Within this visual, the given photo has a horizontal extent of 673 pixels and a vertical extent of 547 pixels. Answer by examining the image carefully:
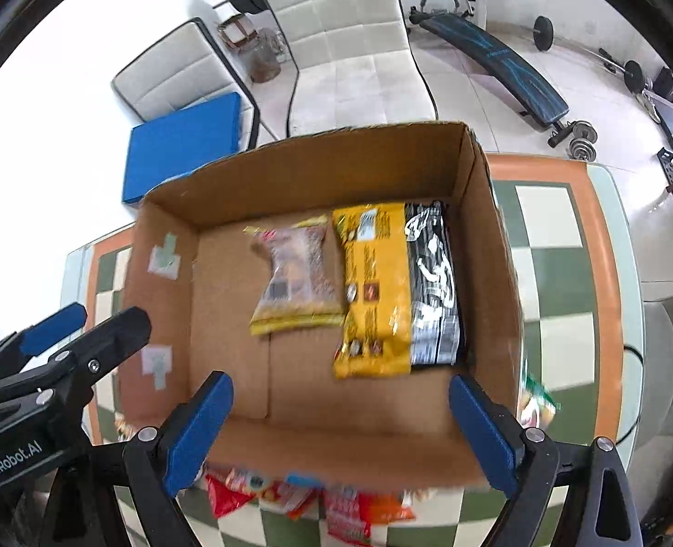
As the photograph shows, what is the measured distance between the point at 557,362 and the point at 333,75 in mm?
914

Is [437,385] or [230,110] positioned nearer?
[437,385]

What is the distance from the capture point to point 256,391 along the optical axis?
10.40 inches

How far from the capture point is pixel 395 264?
0.712 feet

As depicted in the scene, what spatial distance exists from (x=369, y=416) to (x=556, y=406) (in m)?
0.190

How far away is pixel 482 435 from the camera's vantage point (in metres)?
0.072

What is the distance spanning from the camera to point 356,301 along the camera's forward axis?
0.219 metres

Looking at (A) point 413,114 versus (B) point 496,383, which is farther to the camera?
(A) point 413,114

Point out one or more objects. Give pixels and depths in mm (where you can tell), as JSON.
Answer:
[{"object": "yellow-and-black packet", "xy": [395, 286], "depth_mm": 213}, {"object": "clear bag", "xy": [295, 277]}]

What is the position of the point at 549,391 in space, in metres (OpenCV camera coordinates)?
(0.205, 0.108, 0.198)

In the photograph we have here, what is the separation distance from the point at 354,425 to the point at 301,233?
178 millimetres

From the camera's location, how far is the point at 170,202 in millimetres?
264

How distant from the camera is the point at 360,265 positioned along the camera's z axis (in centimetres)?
22.4

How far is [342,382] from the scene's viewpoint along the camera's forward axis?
0.805ft

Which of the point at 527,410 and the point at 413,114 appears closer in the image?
the point at 527,410

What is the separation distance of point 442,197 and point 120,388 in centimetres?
36.4

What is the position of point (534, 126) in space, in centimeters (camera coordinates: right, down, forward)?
(88.6, -69.3, 93.2)

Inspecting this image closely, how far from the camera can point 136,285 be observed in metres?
0.239
